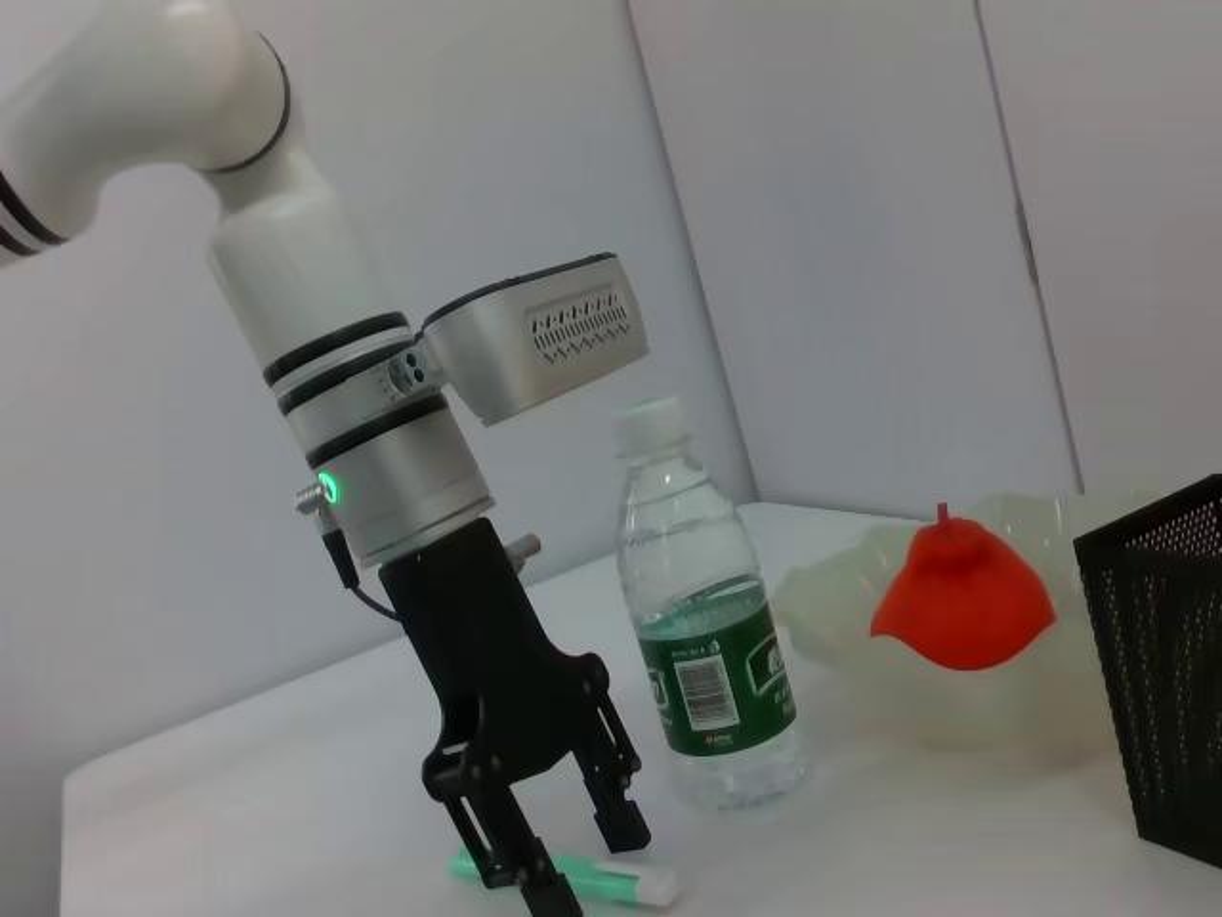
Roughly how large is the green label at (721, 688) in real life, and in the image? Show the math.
Actual size ~ 6.8 cm
Edges: (695, 594), (738, 749)
Apparent size = sqrt((738 - 695)**2 + (749 - 594)**2) = 161 px
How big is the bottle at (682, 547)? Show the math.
Actual size ~ 17.6 cm
Edges: (644, 402), (750, 804)
Apparent size = sqrt((750 - 644)**2 + (804 - 402)**2) = 416 px
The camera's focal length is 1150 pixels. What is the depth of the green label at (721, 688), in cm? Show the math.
Distance from the camera = focal length * actual size / apparent size = 1150 * 6.8 / 161 = 48.6 cm
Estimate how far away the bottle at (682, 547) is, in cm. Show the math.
Distance from the camera = focal length * actual size / apparent size = 1150 * 17.6 / 416 = 48.7 cm
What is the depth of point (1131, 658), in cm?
37.4
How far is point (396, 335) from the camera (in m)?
0.409
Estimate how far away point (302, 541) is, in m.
0.905
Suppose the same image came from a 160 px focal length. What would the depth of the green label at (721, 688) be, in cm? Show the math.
Distance from the camera = focal length * actual size / apparent size = 160 * 6.8 / 161 = 6.8 cm
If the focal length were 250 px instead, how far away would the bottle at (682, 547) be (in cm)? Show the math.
Distance from the camera = focal length * actual size / apparent size = 250 * 17.6 / 416 = 10.6 cm
